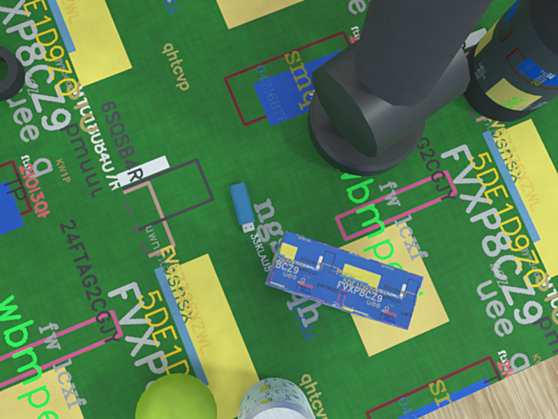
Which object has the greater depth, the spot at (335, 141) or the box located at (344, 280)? The spot at (335, 141)
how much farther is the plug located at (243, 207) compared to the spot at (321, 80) 4.0 inches
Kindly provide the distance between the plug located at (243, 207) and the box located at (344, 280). 7.7 inches
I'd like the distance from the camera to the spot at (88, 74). 23.2 inches
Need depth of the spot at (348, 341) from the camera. 22.3 inches
